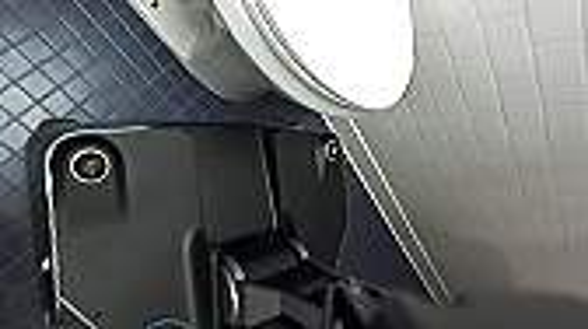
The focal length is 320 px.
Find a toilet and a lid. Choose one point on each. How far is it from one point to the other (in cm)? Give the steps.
Toilet: pixel (320, 50), depth ~ 53.3 cm
Lid: pixel (344, 36), depth ~ 57.0 cm
Gap across the image ~ 6.3 cm
Depth gap = 57.0 - 53.3 = 3.7 cm
Total distance = sqrt(gap across the image**2 + depth gap**2) = sqrt(6.3**2 + 3.7**2) = 7.3 cm
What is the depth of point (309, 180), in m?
0.767
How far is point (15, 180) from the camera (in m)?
0.632
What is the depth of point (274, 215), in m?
0.736
